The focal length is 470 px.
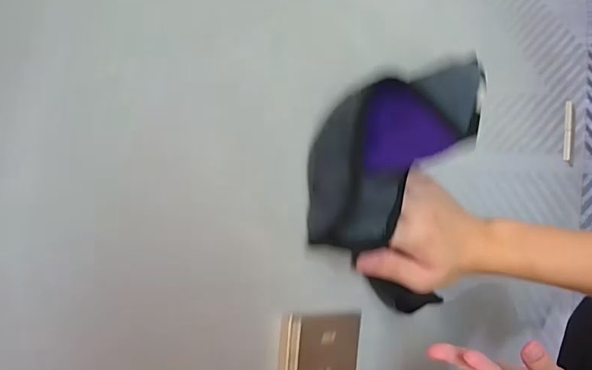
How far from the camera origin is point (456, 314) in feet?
1.709

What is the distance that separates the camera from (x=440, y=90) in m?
0.321

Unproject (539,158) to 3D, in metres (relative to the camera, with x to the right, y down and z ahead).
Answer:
(0.863, -0.101, 1.505)

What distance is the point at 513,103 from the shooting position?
1616 millimetres

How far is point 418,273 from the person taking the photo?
365 millimetres

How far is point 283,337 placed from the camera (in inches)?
12.12

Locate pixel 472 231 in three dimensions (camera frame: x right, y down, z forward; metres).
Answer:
(0.153, 0.041, 0.384)

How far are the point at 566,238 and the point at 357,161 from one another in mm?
205

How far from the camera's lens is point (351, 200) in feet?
0.980

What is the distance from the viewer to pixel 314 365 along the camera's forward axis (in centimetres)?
31.2

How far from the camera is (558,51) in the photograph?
1.505 m

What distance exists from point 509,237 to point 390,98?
17.3 cm

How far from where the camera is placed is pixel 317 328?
319 millimetres

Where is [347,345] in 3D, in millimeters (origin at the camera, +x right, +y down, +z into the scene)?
(36, 126, 351)
